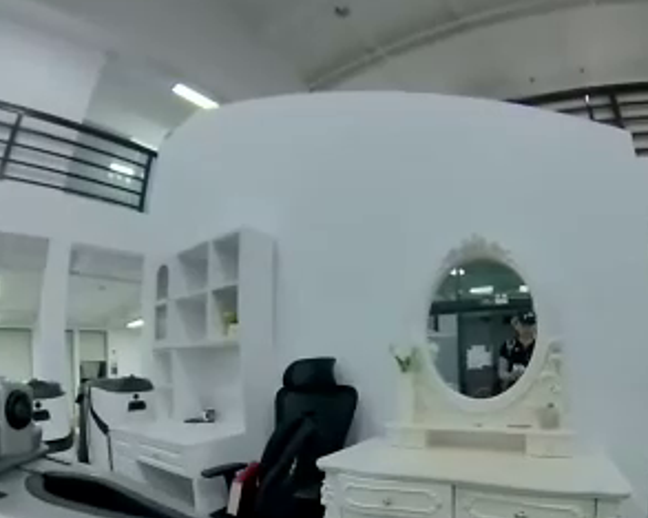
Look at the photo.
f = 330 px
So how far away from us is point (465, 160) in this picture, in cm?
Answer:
Close to 147.0 cm.
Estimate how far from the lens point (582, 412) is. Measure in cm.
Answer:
Around 87.3 cm.
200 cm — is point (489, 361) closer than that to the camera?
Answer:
yes
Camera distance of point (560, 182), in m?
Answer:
Depth: 1.178 m.
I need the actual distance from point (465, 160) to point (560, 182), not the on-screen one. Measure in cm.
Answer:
It comes to 42.9 cm.
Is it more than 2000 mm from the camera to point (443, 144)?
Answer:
no
